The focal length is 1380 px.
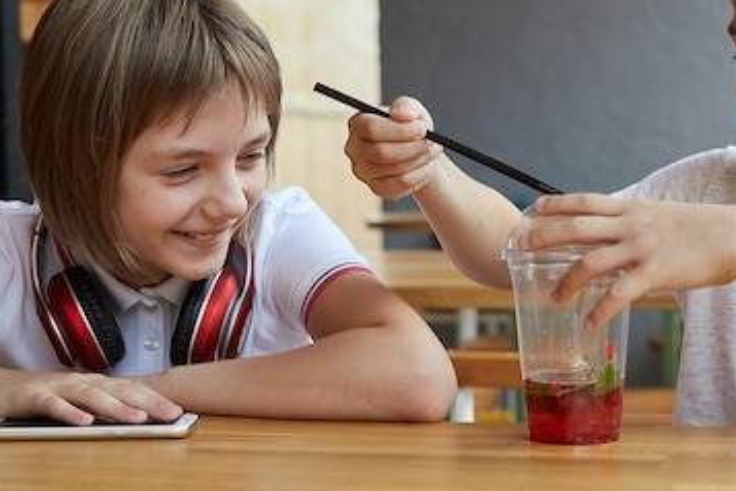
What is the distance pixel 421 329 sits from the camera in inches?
53.7

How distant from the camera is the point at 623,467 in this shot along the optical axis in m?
1.00

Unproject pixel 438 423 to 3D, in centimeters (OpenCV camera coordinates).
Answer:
(6, 16, 124)

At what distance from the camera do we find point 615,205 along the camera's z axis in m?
1.04

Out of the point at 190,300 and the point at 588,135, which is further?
the point at 588,135

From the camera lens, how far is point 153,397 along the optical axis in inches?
49.7

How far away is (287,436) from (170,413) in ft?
0.39

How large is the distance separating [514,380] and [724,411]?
256mm

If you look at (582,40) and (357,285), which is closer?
(357,285)

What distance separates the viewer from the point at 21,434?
3.96ft

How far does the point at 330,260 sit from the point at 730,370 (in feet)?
1.53

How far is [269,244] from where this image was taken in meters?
1.56

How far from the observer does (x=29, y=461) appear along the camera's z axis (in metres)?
1.11

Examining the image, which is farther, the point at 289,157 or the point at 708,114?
the point at 289,157

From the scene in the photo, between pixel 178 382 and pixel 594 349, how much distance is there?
428 millimetres

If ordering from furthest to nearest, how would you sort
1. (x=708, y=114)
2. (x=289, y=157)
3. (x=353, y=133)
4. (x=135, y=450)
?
(x=289, y=157)
(x=708, y=114)
(x=353, y=133)
(x=135, y=450)

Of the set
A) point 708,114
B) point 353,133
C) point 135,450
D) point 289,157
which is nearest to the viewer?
point 135,450

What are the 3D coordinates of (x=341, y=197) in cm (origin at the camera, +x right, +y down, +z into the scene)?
(-17, -31, 877)

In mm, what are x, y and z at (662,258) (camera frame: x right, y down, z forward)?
(222, 10, 1026)

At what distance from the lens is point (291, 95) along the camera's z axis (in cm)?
868

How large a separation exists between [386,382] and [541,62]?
4126mm

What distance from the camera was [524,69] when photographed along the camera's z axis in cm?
528

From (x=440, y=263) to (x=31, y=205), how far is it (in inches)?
64.5
